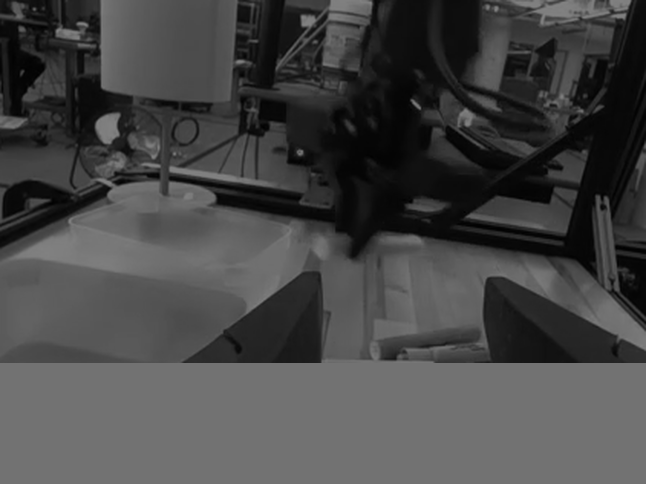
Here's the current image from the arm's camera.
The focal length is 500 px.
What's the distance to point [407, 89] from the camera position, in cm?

Around 34.5 cm

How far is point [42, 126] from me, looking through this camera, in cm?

Around 377.0 cm

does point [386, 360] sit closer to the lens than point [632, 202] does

Yes

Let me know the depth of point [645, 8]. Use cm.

Around 62.5 cm

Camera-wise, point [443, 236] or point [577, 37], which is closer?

Point [443, 236]

